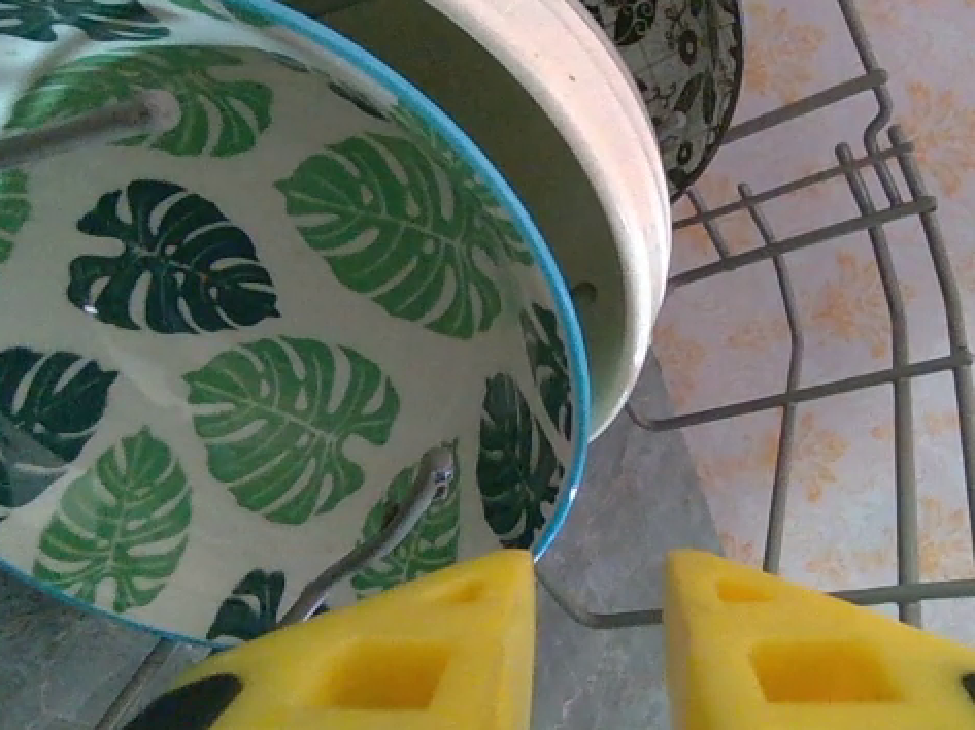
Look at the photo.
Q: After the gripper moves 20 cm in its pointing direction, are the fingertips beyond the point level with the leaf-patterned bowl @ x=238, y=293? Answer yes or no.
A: yes
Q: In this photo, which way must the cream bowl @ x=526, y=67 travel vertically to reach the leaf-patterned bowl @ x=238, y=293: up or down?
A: down
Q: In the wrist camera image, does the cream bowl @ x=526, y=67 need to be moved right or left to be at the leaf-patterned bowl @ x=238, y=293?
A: left
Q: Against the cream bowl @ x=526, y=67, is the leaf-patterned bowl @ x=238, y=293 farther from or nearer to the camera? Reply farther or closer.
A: farther
